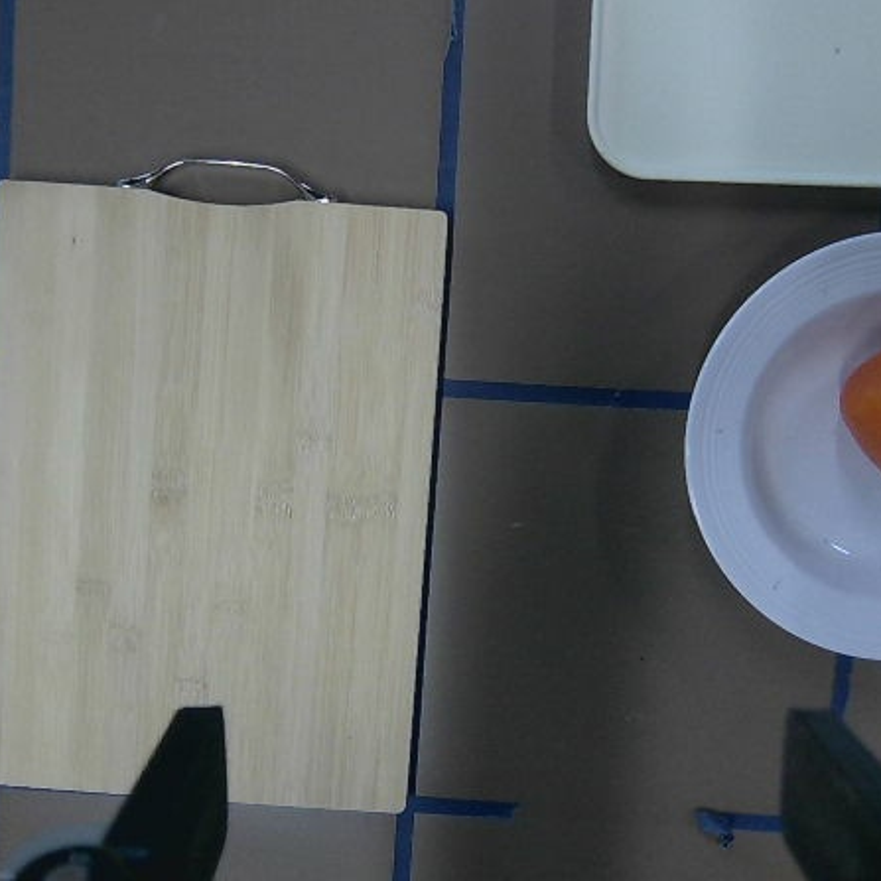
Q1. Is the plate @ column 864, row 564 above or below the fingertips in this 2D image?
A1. The plate @ column 864, row 564 appears above the fingertips in the 2D image.

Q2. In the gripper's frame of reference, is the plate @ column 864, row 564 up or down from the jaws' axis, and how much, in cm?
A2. You'd move 6.5 cm down.

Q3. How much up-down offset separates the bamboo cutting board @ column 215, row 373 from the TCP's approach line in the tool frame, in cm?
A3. The bamboo cutting board is 4.0 cm up.

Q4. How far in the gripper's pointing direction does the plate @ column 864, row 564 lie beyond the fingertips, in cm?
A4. Roughly 33.7 cm ahead of the tips.

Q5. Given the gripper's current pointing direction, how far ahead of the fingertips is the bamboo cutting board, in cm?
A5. Estimated 34.3 cm.

